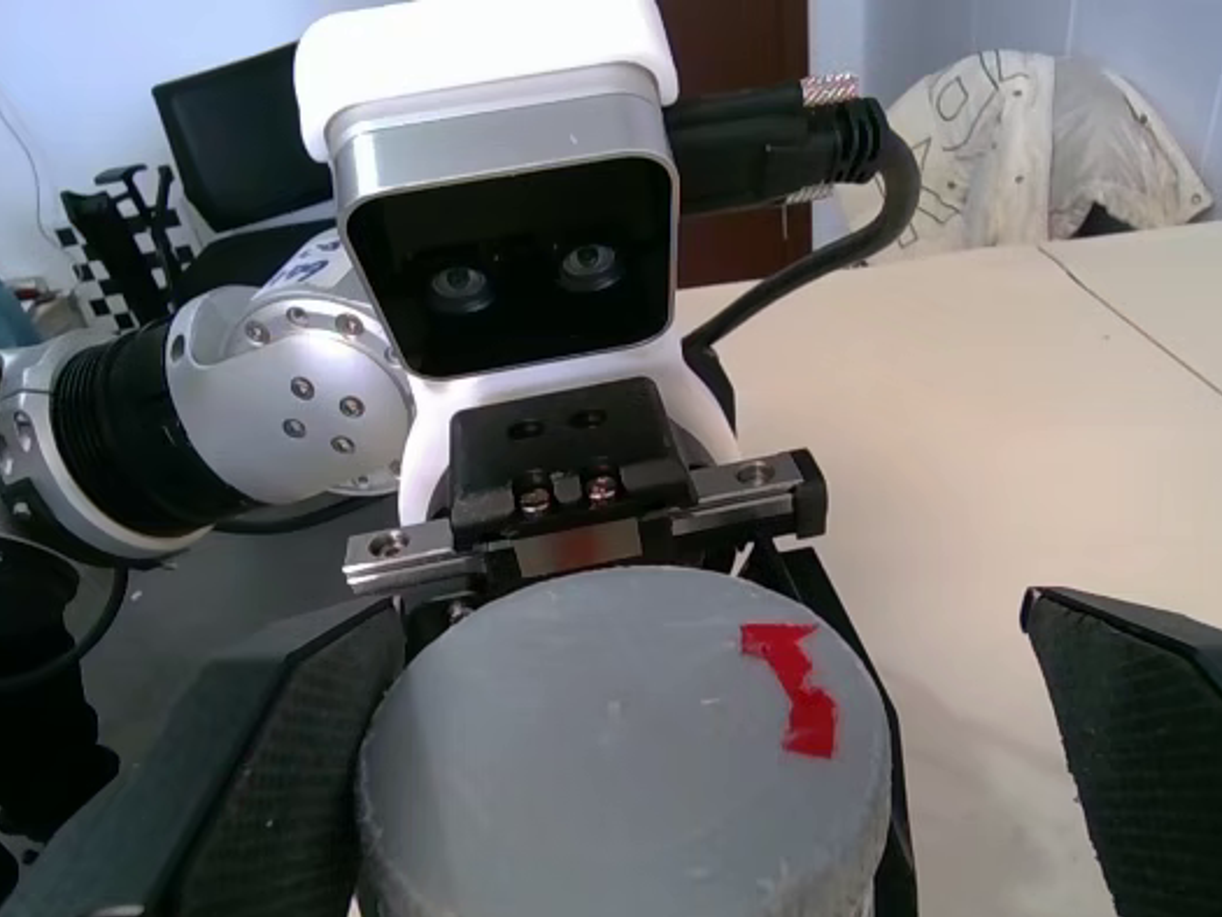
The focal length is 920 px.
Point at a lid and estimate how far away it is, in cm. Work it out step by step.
Position in the image: (620, 794)
Endpoints: (361, 797), (887, 797)
Size in pixels = 887 - 361 = 526 px
True size ~ 4.4 cm
Distance = focal length * true size / size in pixels = 920 * 4.4 / 526 = 7.7 cm
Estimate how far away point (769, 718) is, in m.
0.081
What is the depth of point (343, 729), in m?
0.081
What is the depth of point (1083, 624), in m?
0.090
